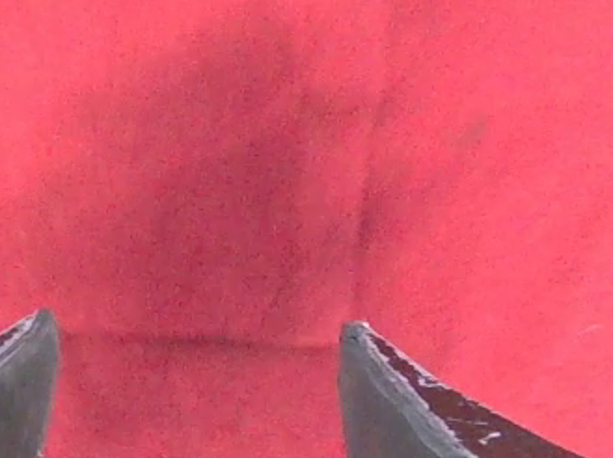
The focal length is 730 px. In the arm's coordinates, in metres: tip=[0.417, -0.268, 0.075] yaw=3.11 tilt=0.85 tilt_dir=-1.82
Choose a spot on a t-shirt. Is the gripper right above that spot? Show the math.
T-shirt: at (220, 82)
Where the gripper would land: (157, 302)
Offset right in the picture ~ 0.016 m
Offset up in the picture ~ 0.062 m
Picture right, in the arm's axes = (cos(yaw), sin(yaw)) = (cos(3.11), sin(3.11)) = (-1.000, 0.032)
Picture up, in the arm's axes = (-sin(yaw), cos(yaw)) = (-0.032, -1.000)
Move = offset right * picture right + offset up * picture up = 0.016 * (-1.000, 0.032) + 0.062 * (-0.032, -1.000) = (-0.018, -0.061) m
New position = tip + move = (0.417, -0.268) + (-0.018, -0.061) = (0.399, -0.329) m
Length of the move = sqrt((-0.018)**2 + (-0.061)**2) = 0.064 m
Lined up (within 0.02 m)? 0.064 >= 0.02, so no
